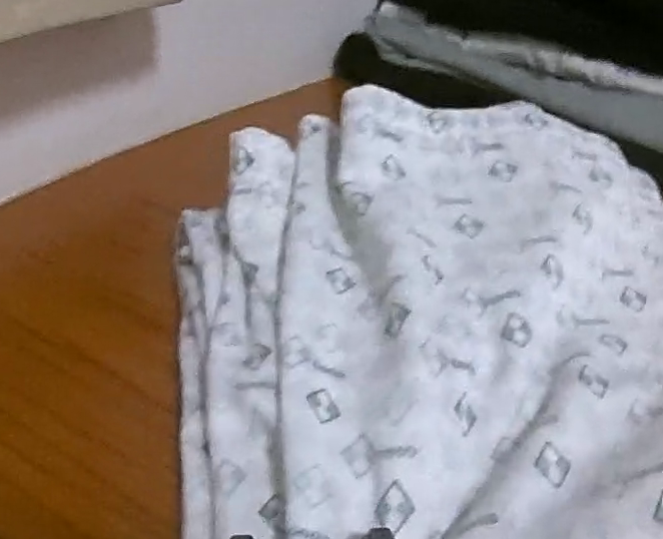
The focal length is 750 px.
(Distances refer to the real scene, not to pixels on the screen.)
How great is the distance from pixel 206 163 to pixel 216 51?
0.302 feet

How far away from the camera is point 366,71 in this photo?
0.57 meters

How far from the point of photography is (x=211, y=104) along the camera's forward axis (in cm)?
46.2

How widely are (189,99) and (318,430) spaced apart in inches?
12.35

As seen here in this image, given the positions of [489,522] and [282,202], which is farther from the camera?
[282,202]

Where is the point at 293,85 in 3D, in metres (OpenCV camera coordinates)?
(-0.027, -0.135, 0.541)

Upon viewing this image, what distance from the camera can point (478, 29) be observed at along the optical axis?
1.904ft

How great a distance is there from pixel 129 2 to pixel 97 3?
20 mm

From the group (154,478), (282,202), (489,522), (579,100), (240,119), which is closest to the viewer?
(489,522)

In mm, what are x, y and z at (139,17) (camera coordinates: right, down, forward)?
(-100, -136, 378)

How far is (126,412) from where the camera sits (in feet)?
0.73

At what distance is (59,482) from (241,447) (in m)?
0.06

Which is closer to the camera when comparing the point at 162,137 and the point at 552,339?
the point at 552,339

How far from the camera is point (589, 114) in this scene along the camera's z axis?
20.15 inches

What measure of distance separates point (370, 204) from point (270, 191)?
1.33 inches

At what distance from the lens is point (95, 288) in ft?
0.92

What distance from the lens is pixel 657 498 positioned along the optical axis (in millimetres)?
163

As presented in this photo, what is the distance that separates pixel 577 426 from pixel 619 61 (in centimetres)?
44.2

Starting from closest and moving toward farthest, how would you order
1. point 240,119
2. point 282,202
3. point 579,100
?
point 282,202 < point 240,119 < point 579,100

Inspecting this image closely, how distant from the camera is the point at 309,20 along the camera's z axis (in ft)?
1.74

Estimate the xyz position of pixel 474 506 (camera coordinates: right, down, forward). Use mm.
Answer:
(33, 53, 164)

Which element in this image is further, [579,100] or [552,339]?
[579,100]

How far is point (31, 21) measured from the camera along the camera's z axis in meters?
0.27
